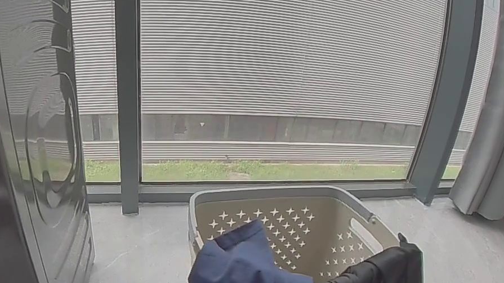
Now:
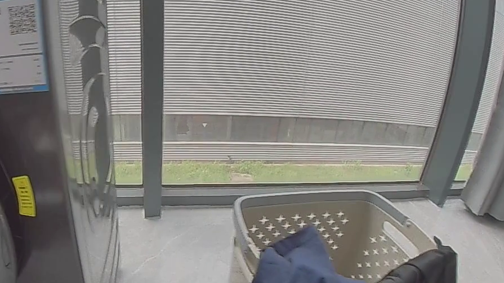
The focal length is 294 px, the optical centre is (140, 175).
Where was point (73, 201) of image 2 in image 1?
[17, 195]
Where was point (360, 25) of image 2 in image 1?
[340, 22]
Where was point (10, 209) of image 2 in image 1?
out of view
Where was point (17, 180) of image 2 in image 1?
out of view
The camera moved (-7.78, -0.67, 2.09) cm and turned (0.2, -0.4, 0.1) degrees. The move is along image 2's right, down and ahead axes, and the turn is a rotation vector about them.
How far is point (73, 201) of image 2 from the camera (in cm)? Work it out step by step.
In image 1: (17, 195)
Lens distortion: too large to triangulate
Depth ~ 33.9 cm
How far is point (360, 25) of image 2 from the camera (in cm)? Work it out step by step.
In image 1: (340, 22)
Lens distortion: too large to triangulate
Depth ~ 91.0 cm
